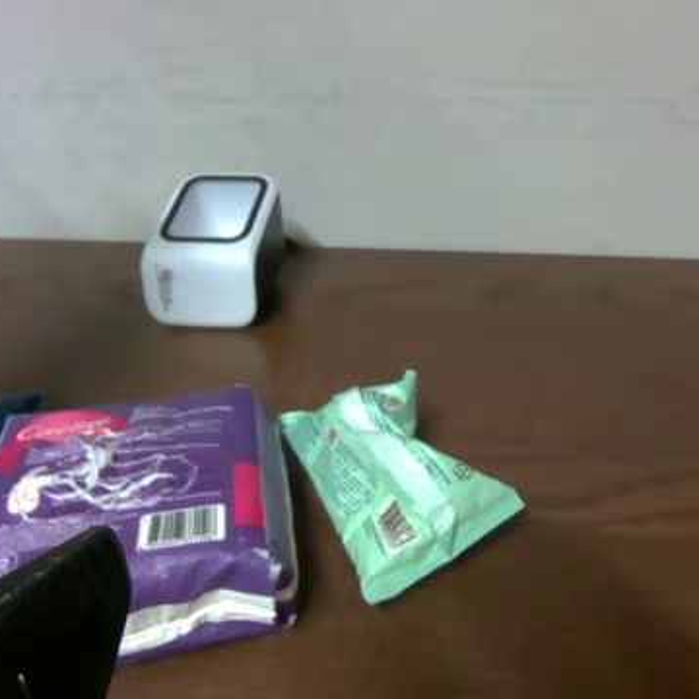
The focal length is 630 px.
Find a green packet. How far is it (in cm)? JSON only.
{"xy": [397, 486], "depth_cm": 29.1}
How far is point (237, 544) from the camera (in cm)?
23.9
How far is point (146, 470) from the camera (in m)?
0.266
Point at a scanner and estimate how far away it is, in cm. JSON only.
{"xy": [212, 249], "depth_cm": 46.1}
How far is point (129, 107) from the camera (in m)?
0.570
